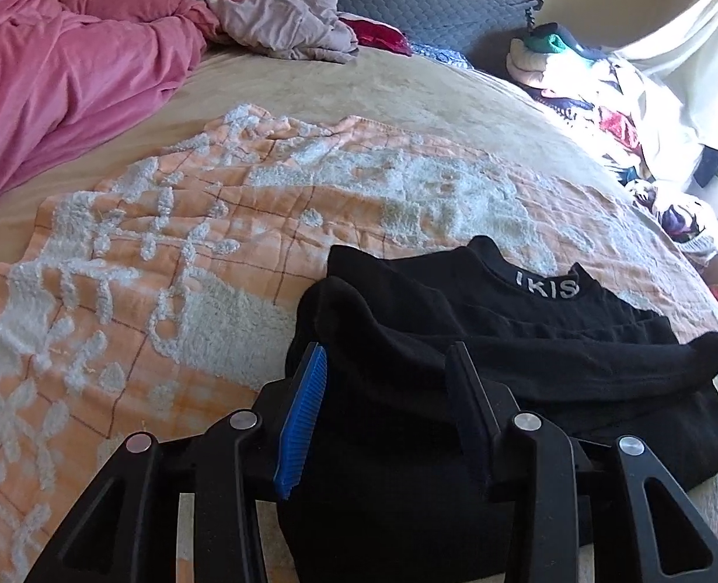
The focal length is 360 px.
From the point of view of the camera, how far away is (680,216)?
107.8 cm

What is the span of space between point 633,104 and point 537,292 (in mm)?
1739

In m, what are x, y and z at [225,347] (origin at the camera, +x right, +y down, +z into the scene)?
(-0.083, 0.035, 0.211)

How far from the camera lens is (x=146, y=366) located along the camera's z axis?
0.619ft

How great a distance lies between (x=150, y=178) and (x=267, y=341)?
221mm

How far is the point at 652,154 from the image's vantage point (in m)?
1.271

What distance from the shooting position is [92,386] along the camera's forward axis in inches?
6.63

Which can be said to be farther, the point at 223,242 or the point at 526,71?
the point at 526,71

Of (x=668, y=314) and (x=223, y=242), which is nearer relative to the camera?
(x=223, y=242)

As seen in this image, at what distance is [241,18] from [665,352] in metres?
1.093

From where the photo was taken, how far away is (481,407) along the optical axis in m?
0.080

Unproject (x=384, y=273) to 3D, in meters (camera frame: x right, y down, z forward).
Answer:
(0.018, -0.012, 0.247)

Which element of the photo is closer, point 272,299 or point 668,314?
point 272,299

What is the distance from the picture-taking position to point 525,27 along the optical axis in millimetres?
1445

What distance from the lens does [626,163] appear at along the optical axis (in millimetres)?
1344

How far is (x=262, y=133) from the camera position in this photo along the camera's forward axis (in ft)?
1.306

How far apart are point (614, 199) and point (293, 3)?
3.192 ft

